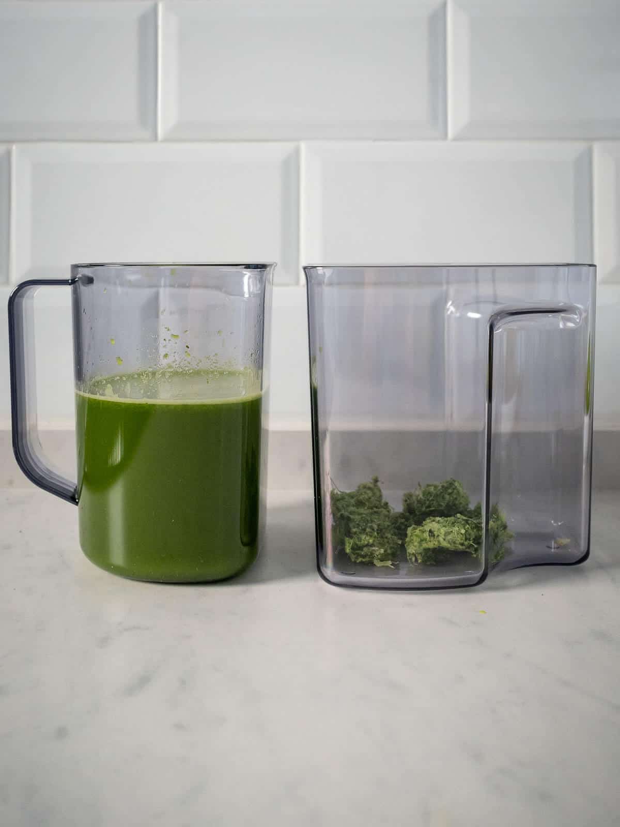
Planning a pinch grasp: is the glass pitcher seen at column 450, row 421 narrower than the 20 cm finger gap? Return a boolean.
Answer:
True
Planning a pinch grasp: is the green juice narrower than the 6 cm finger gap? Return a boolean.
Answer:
False
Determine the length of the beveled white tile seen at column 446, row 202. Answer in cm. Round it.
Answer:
It comes to about 20 cm.
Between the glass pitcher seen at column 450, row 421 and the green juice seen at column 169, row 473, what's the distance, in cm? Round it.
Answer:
Looks like 15 cm.
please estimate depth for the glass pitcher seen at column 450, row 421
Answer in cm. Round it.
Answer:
Roughly 59 cm.
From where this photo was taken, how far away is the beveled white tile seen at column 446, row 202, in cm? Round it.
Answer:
I'd estimate 79 cm.
